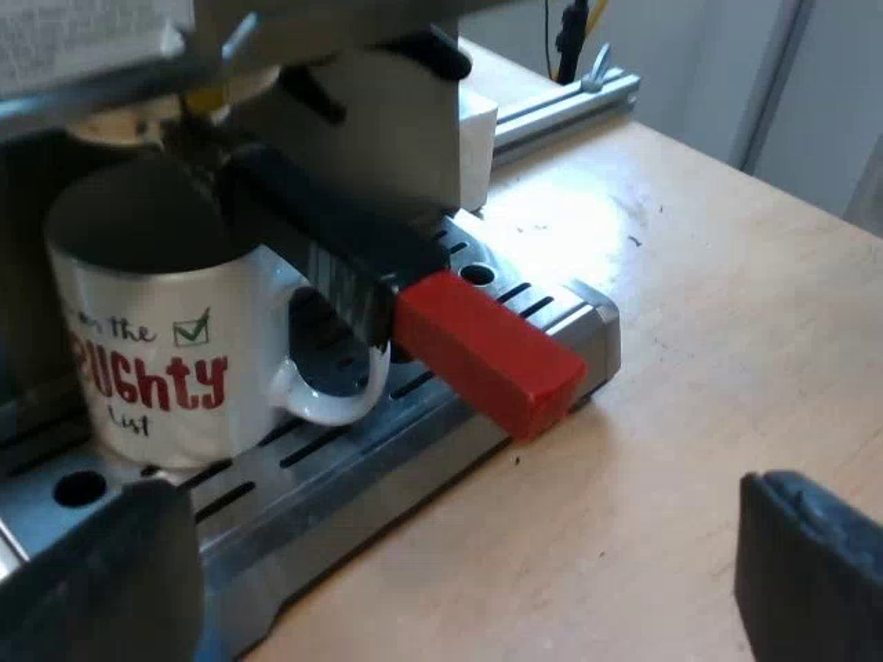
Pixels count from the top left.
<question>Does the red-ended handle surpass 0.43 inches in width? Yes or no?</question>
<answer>Yes.</answer>
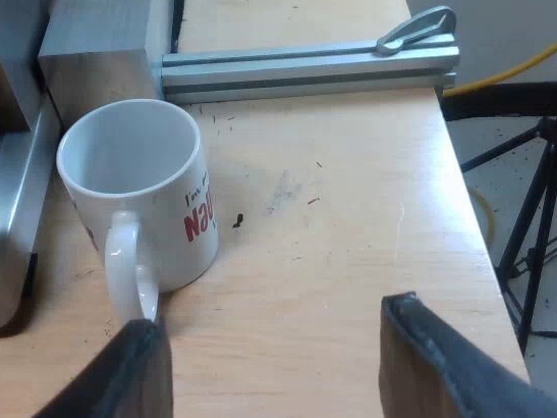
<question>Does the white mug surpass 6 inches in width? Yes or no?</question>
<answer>No.</answer>
